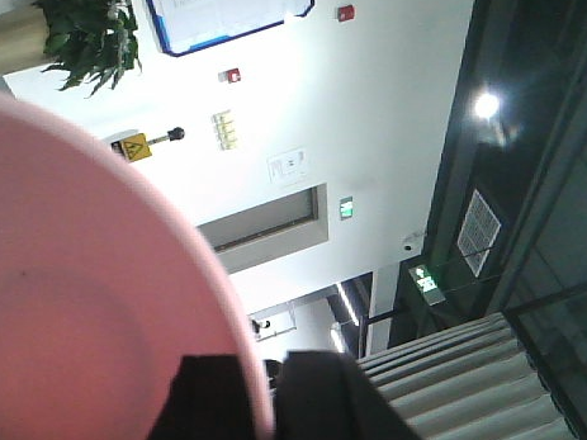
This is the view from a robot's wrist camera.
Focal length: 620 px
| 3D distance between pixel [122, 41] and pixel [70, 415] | 2494 millimeters. |
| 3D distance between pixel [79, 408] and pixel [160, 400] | 23 millimeters. |
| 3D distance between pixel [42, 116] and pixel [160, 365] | 68 millimeters. |
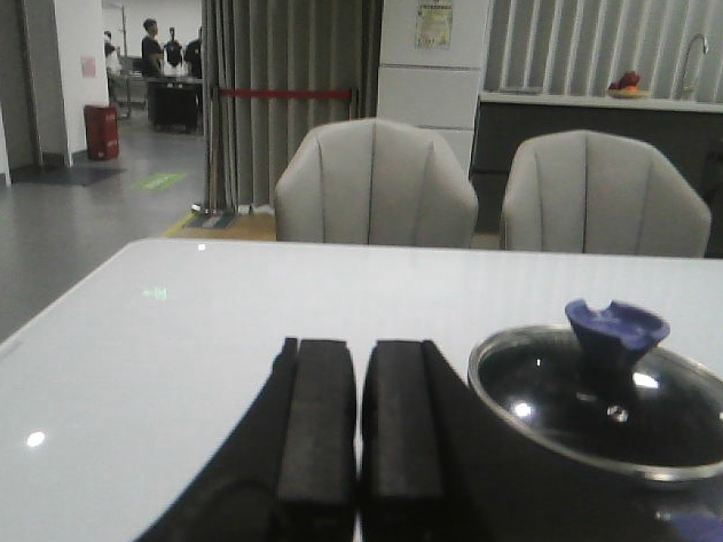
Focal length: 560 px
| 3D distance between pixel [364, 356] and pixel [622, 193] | 1033 millimeters. |
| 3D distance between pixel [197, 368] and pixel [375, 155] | 950 millimeters. |
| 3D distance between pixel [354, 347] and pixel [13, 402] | 309 millimeters. |
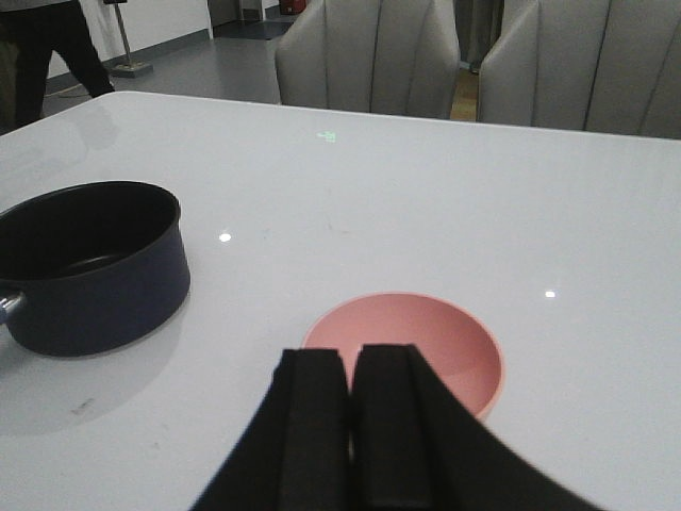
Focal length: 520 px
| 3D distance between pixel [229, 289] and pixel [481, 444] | 456 millimeters. |
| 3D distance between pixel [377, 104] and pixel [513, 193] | 820 millimeters. |
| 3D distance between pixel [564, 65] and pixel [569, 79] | 33 millimeters. |
